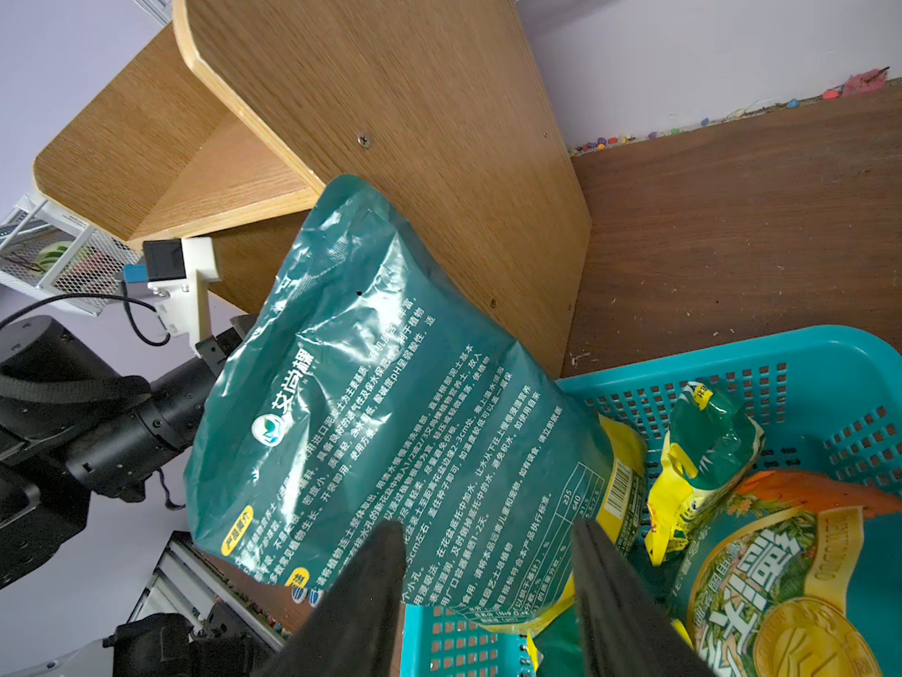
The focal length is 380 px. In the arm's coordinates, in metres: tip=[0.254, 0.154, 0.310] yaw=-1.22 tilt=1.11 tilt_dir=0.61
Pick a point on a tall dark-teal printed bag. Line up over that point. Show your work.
Tall dark-teal printed bag: at (384, 380)
Going straight down, the gripper lands at: (650, 586)
Gap right in the image ~ -0.078 m
Gap up in the image ~ 0.079 m
Image right, in the arm's axes = (cos(yaw), sin(yaw)) = (cos(-1.22), sin(-1.22)) = (0.344, -0.939)
Image up, in the arm's axes = (-sin(yaw), cos(yaw)) = (0.939, 0.344)
Move = gap right * image right + gap up * image up = -0.078 * (0.344, -0.939) + 0.079 * (0.939, 0.344) = (0.047, 0.100) m
Target = tip + move = (0.254, 0.154) + (0.047, 0.100) = (0.301, 0.254) m
Distance to move = sqrt(0.047**2 + 0.100**2) = 0.110 m
Lined up before the move (within 0.02 m)? 0.110 >= 0.02, so no
